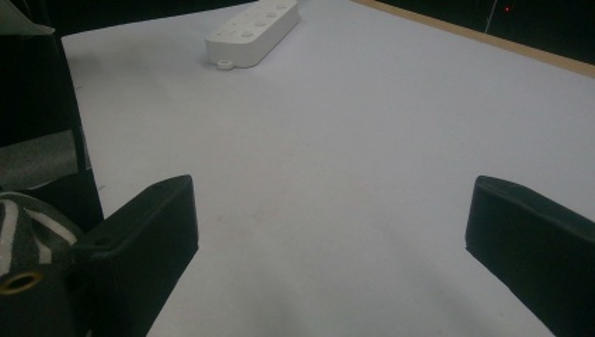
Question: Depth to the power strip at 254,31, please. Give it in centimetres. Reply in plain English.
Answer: The power strip at 254,31 lies at roughly 39.8 cm from the camera.

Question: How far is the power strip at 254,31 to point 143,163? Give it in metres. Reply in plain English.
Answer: Taking depth into account, the power strip at 254,31 and point 143,163 are 0.240 m apart.

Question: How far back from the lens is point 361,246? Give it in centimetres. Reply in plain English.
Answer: Along the camera's viewing axis, point 361,246 is 19.1 cm out.

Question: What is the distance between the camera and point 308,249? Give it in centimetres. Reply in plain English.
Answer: Relative to the camera, point 308,249 sits at a depth of 19.0 cm.

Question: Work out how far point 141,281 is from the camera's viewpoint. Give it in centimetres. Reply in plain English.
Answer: The camera sees point 141,281 at a depth of 6.4 cm.

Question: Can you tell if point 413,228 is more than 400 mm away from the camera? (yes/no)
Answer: No

